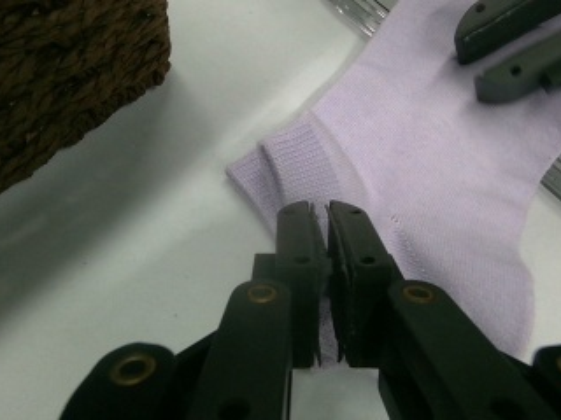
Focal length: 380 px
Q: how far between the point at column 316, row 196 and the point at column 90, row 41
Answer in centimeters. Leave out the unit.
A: 7.0
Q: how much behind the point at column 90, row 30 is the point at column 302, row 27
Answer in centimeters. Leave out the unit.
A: 5.7
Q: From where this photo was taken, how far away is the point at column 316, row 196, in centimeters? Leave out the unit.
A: 10.5
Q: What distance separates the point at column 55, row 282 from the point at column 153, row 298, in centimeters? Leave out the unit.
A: 2.7
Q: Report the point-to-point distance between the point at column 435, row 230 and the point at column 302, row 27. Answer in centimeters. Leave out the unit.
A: 9.6
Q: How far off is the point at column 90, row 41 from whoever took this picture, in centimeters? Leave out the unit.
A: 9.6
